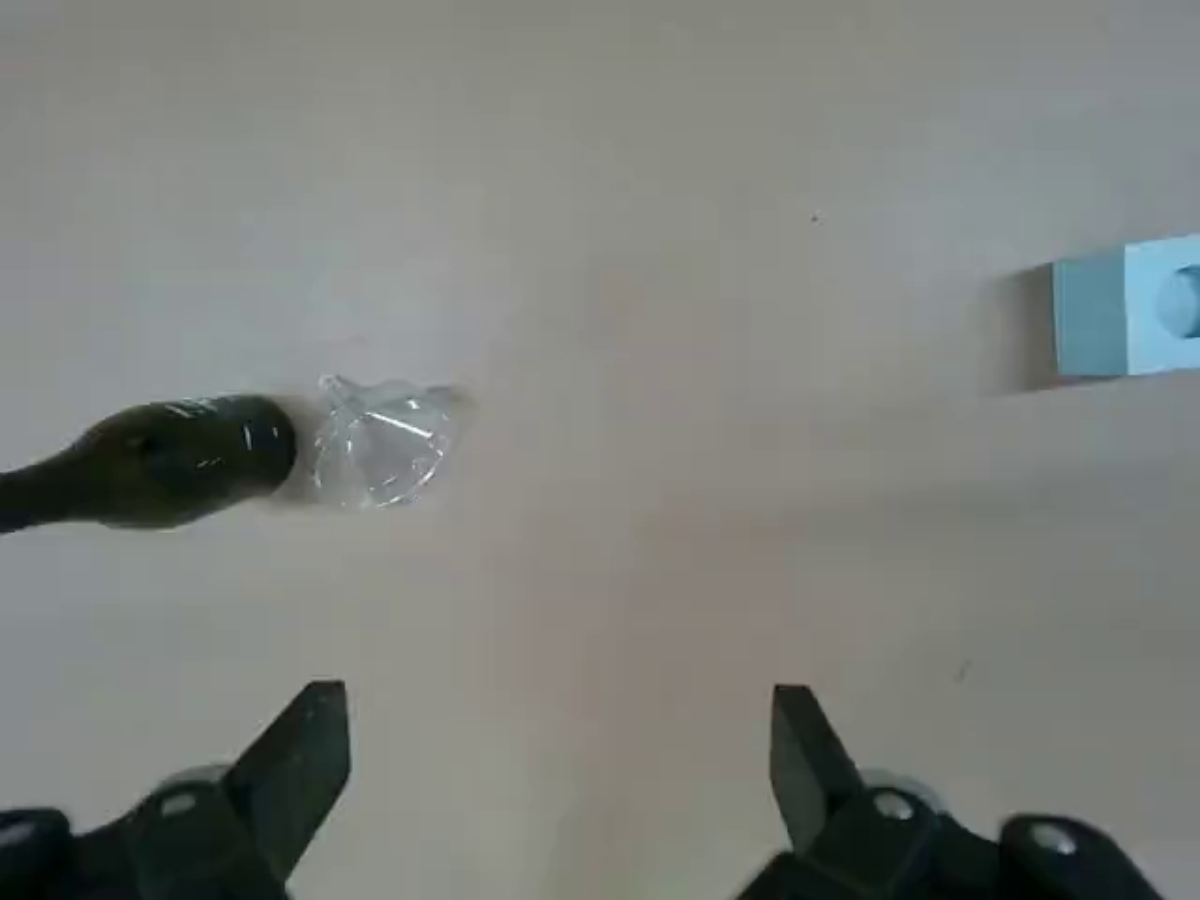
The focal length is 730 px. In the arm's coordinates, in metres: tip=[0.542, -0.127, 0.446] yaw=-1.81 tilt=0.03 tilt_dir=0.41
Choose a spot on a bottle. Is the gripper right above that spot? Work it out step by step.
Bottle: pixel (160, 464)
Where the gripper would land: (610, 463)
Gap right in the image ≈ -0.282 m
Gap up in the image ≈ 0.018 m
Image right, in the arm's axes = (cos(yaw), sin(yaw)) = (cos(-1.81), sin(-1.81)) = (-0.237, -0.972)
Image up, in the arm's axes = (-sin(yaw), cos(yaw)) = (0.972, -0.237)
Move = gap right · image right + gap up · image up = -0.282 · (-0.237, -0.972) + 0.018 · (0.972, -0.237) = (0.084, 0.270) m
New position = tip + move = (0.542, -0.127) + (0.084, 0.270) = (0.626, 0.143) m
Length of the move = √(0.084² + 0.270²) = 0.283 m
Lined up (within 0.02 m)? 0.283 ≥ 0.02, so no
